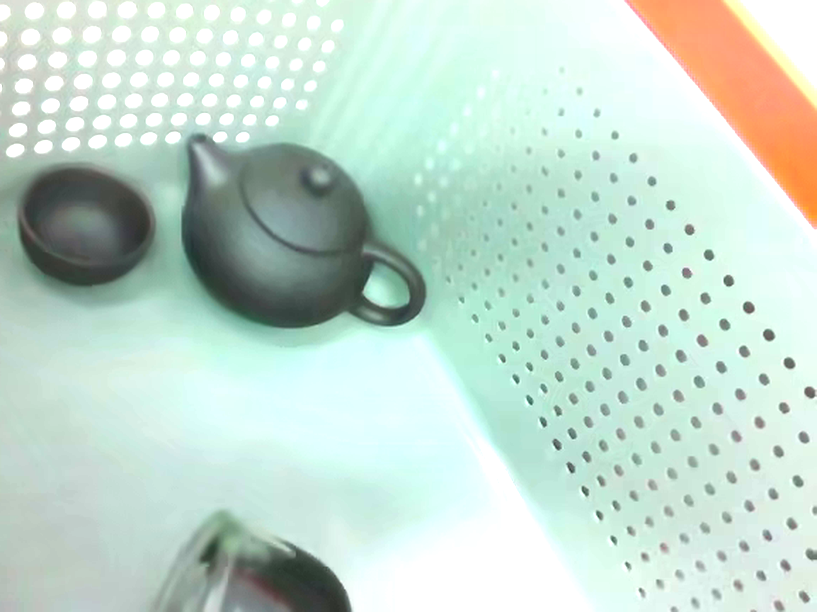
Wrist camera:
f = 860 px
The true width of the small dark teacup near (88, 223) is 49 mm.
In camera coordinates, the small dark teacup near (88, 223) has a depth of 322 mm.
